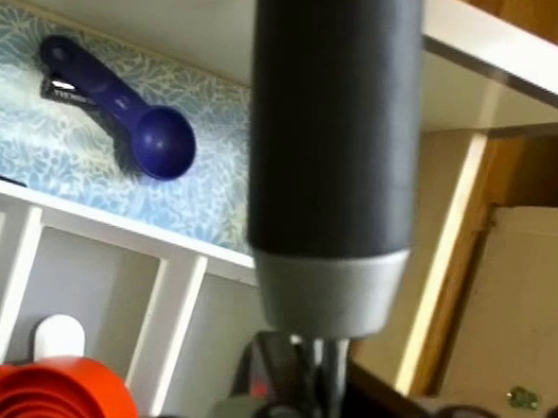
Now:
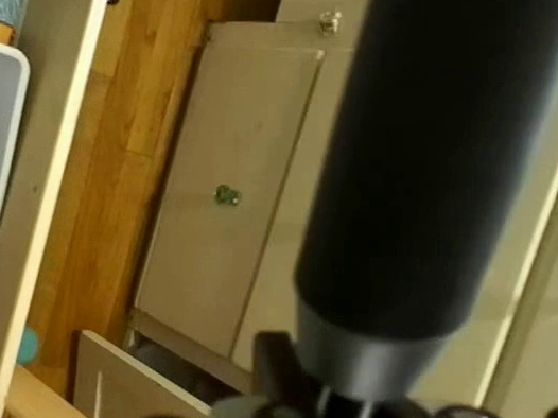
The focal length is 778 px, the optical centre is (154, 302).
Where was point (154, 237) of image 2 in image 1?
out of view
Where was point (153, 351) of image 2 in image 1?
out of view
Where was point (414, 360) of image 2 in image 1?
moved
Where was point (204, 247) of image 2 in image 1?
out of view
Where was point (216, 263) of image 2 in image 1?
out of view
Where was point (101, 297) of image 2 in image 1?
out of view
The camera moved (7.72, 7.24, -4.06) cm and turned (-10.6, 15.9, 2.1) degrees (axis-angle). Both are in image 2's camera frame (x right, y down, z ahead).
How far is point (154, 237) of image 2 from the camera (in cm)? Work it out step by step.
In image 1: out of view, so can't triangulate
Depth by eye ≈ 127.4 cm
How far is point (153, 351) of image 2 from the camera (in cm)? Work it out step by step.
In image 1: out of view, so can't triangulate
Depth by eye ≈ 127.0 cm
